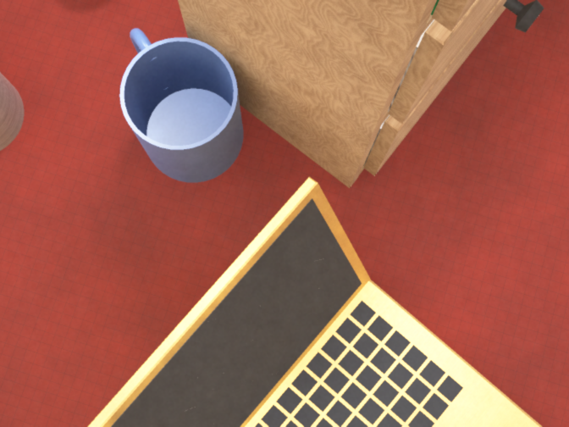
<question>how far away is point x=151, y=35 from point x=278, y=328
[millimeters] A rough figure will do. Just the number.</question>
<answer>306</answer>
<question>point x=179, y=25 further than 1000 mm from cam</question>
<answer>no</answer>
<question>What is the distance between the camera and point x=278, y=328? [millimeters] A rough figure will do. Just the number.</question>
<answer>602</answer>
